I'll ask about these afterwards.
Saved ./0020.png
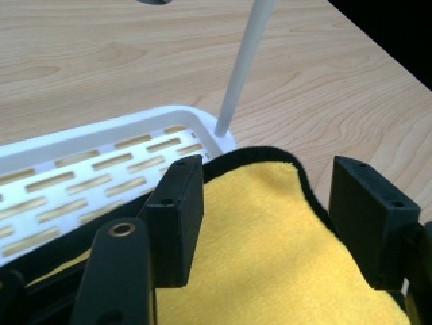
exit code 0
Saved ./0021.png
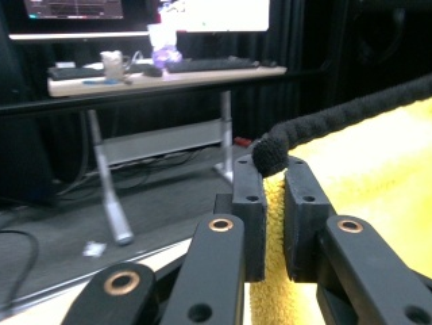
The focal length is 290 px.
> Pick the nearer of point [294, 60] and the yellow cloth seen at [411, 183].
The yellow cloth seen at [411, 183]
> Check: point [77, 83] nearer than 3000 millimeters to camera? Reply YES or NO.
YES
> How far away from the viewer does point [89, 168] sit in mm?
1860 millimeters
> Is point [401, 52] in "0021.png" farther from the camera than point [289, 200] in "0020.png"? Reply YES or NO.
YES
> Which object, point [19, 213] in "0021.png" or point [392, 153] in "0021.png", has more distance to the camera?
Point [19, 213] in "0021.png"
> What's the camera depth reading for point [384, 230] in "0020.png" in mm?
67 millimeters
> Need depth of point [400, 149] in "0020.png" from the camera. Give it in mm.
252 millimeters
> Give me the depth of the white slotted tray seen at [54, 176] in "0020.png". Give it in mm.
158 millimeters
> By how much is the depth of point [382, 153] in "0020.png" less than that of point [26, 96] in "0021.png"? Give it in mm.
995 millimeters
